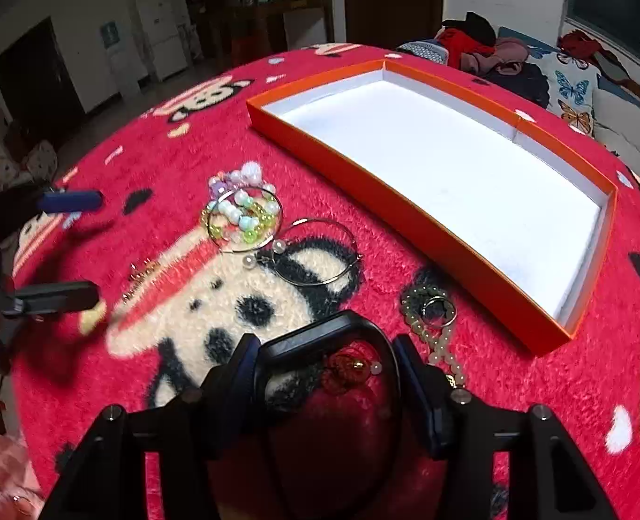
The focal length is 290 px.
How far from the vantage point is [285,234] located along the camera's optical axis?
0.564 ft

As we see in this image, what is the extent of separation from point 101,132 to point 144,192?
3506 mm

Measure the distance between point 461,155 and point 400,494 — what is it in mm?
233

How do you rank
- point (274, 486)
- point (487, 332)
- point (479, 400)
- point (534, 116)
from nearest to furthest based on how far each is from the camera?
point (479, 400)
point (274, 486)
point (487, 332)
point (534, 116)

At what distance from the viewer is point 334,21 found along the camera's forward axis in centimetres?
186.2

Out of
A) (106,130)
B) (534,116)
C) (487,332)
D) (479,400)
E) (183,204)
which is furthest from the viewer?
(106,130)

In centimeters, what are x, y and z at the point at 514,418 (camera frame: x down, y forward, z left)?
(4.7, 6.2, -5.8)

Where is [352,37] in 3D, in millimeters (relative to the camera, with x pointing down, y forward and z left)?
(-1918, 1921, -259)

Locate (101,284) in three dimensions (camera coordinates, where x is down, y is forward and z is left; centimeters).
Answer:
(1.6, 16.3, 15.9)

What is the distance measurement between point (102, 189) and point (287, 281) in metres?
0.25

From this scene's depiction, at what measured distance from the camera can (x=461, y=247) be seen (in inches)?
4.78

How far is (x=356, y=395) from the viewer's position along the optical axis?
114mm

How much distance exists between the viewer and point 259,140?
242 millimetres

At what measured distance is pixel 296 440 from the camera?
10.4cm

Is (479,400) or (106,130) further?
(106,130)

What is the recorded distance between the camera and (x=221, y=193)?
193 mm

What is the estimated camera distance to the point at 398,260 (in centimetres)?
15.4

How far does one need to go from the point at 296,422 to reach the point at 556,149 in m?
0.29

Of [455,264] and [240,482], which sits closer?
[240,482]

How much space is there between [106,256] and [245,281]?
129 mm

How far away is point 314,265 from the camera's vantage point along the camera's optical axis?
0.16 meters

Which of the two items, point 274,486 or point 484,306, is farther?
point 484,306

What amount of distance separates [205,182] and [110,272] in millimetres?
102
